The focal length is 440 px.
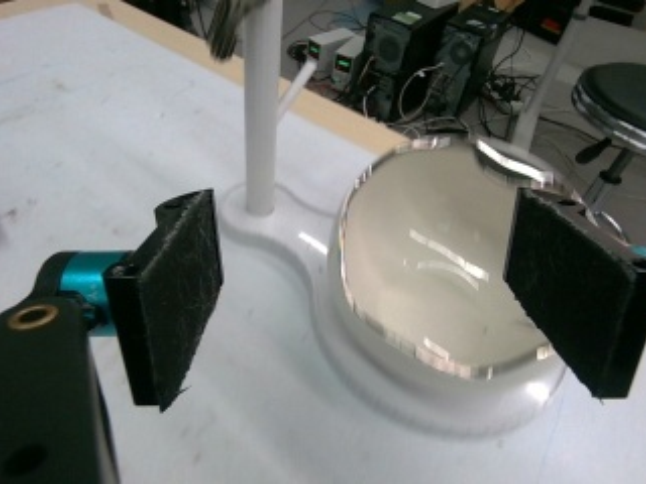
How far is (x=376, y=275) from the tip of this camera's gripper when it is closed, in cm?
15.0

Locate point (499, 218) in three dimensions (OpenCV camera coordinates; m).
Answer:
(0.104, -0.014, 0.258)

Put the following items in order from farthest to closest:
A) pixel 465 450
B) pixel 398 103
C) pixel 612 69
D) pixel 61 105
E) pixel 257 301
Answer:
pixel 398 103, pixel 612 69, pixel 61 105, pixel 257 301, pixel 465 450

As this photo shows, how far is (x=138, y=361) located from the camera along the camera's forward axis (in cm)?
7.5

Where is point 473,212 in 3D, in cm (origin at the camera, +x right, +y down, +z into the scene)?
(9.1, -1.8, 26.3)

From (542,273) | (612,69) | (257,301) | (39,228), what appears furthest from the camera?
(612,69)

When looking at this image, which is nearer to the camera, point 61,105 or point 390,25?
point 61,105

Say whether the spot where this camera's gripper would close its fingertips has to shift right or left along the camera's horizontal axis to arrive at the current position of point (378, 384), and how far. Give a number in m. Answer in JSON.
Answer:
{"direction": "right", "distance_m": 0.020}

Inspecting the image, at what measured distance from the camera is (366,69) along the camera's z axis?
157.9 centimetres

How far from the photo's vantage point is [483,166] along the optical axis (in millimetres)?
227

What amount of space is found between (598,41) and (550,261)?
177.8cm

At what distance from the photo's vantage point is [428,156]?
0.786 feet

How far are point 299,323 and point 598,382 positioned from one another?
20.8 centimetres

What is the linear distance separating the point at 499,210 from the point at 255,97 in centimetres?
15.6

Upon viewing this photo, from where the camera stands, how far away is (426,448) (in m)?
0.232

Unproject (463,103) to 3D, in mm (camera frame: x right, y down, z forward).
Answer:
(548, -540, 1700)

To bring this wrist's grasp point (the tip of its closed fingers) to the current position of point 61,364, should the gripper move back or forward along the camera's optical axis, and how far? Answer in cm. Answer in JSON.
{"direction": "back", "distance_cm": 5.3}

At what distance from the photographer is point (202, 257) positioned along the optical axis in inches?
3.94

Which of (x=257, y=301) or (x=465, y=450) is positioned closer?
(x=465, y=450)

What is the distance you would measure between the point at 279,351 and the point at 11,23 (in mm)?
518

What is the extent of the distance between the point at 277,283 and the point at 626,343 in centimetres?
23.5

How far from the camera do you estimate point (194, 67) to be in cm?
47.7

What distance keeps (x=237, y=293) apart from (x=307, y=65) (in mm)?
156

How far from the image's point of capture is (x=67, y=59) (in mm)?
462

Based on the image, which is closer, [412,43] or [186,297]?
[186,297]

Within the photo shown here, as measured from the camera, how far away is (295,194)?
0.337 meters

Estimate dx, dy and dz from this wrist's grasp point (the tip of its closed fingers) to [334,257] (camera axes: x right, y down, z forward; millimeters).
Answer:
(-5, 1, 102)
